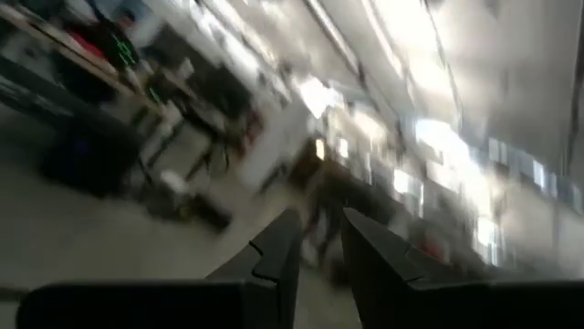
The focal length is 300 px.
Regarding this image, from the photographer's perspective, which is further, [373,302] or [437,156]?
[437,156]

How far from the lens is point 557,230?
2094 mm

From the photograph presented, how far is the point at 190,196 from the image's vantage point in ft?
4.739

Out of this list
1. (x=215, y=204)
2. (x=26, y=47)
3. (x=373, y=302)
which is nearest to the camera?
(x=373, y=302)

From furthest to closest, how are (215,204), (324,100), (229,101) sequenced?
(324,100) > (215,204) > (229,101)

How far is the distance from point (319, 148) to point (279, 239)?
7.000ft

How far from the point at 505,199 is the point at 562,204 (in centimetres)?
33.5

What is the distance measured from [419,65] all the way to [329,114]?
0.685 m

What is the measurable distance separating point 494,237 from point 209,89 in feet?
7.595

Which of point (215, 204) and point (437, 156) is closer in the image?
point (215, 204)

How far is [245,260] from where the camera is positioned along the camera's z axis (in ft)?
0.216

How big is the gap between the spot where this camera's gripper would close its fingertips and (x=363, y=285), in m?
0.033

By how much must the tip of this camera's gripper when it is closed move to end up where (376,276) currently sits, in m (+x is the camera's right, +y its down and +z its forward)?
(0.010, 0.008, -0.037)

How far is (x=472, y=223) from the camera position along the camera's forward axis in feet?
7.492

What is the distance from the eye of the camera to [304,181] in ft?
7.047

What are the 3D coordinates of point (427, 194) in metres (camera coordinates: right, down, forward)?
(1.054, 0.214, 2.334)

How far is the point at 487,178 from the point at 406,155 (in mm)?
604

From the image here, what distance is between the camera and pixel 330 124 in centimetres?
222.4

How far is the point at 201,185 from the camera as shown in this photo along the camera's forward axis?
151.7 centimetres

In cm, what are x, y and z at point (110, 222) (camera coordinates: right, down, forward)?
(-64.1, 19.3, 102.3)

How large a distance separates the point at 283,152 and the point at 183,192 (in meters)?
0.891

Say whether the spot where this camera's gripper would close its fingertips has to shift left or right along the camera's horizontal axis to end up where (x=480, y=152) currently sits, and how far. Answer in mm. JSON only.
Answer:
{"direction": "right", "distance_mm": 1363}

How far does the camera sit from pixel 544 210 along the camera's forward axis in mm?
2105

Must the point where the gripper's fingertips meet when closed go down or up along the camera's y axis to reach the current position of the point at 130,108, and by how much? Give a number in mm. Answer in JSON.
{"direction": "up", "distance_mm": 210}

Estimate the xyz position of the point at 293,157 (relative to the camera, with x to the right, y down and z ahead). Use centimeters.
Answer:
(-0.9, -6.9, 215.4)

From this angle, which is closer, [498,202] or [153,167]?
[153,167]

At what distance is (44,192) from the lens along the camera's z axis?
92.5cm
